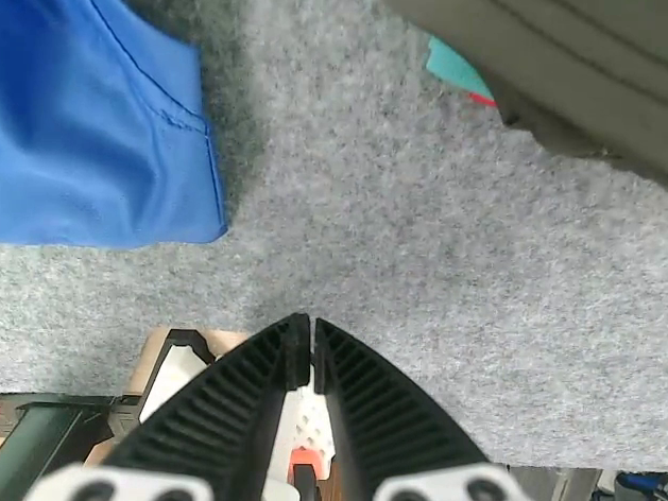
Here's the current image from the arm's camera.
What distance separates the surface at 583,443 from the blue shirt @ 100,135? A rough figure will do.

27 centimetres.

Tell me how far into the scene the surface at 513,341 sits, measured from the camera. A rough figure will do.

22 centimetres.

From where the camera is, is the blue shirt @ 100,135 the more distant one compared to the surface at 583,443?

No.

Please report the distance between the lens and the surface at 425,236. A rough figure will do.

19 centimetres.

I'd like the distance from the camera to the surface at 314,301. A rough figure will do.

22 centimetres.

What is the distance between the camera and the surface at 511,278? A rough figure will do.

20 centimetres.

